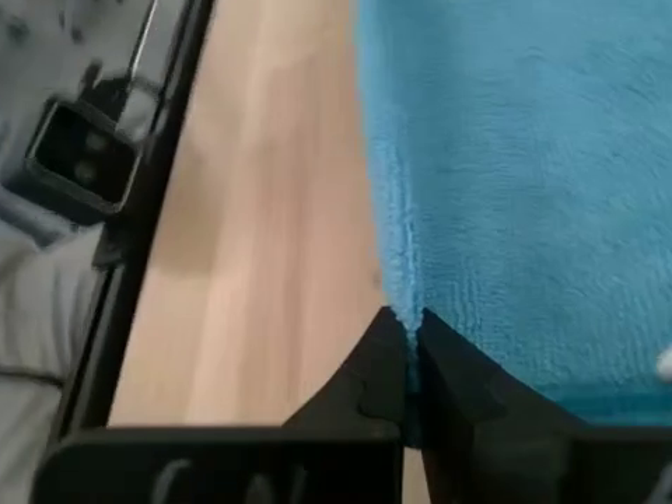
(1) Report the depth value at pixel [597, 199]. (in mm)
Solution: ~123 millimetres
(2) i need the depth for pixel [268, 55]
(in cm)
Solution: ~24.5 centimetres
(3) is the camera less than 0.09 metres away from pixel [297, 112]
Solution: nope
